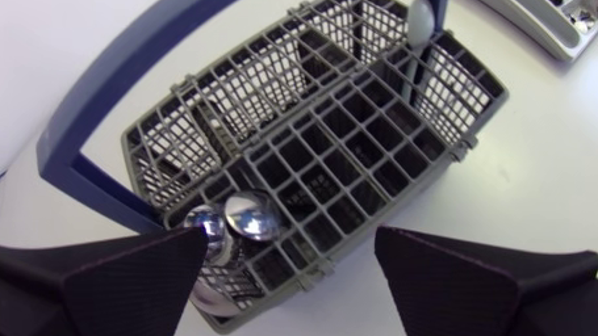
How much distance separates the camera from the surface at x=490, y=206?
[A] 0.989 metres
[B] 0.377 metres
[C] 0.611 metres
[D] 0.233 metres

D

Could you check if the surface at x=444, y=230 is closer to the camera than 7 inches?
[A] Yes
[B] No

B

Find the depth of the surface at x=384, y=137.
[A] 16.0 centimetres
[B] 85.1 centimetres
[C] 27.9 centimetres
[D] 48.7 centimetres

A

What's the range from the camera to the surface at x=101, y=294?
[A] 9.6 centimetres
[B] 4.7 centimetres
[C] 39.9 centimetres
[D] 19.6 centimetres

B

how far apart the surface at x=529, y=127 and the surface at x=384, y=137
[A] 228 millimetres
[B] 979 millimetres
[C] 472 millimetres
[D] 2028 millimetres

A

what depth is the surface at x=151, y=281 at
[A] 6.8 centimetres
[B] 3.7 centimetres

A

